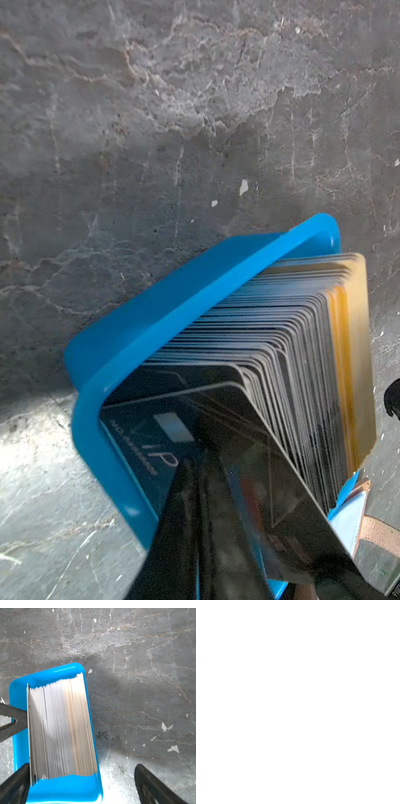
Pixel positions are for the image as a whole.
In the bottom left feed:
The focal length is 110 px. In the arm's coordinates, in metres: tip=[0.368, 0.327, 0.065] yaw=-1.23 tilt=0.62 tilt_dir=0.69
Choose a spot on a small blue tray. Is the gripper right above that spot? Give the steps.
Small blue tray: pixel (63, 790)
Going straight down, the gripper lands at: (83, 767)
Offset right in the image ≈ -0.028 m
Offset up in the image ≈ -0.033 m
Image right, in the arm's axes = (cos(yaw), sin(yaw)) = (cos(-1.23), sin(-1.23)) = (0.334, -0.942)
Image up, in the arm's axes = (-sin(yaw), cos(yaw)) = (0.942, 0.334)
Move = offset right × image right + offset up × image up = -0.028 × (0.334, -0.942) + (-0.033) × (0.942, 0.334) = (-0.040, 0.015) m
Goal = tip + move = (0.368, 0.327) + (-0.040, 0.015) = (0.328, 0.342) m
Distance to move = √((-0.040)² + 0.015²) = 0.043 m
Lined up (within 0.02 m)? 0.043 ≥ 0.02, so no
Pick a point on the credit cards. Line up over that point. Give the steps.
Credit cards: pixel (61, 727)
Going straight down, the gripper lands at: (83, 767)
Offset right in the image ≈ -0.022 m
Offset up in the image ≈ 0.033 m
Image right, in the arm's axes = (cos(yaw), sin(yaw)) = (cos(-1.23), sin(-1.23)) = (0.334, -0.942)
Image up, in the arm's axes = (-sin(yaw), cos(yaw)) = (0.942, 0.334)
Move = offset right × image right + offset up × image up = -0.022 × (0.334, -0.942) + 0.033 × (0.942, 0.334) = (0.024, 0.032) m
Goal = tip + move = (0.368, 0.327) + (0.024, 0.032) = (0.392, 0.359) m
Distance to move = √(0.024² + 0.032²) = 0.040 m
Lined up before moving (within 0.02 m)? 0.040 ≥ 0.02, so no
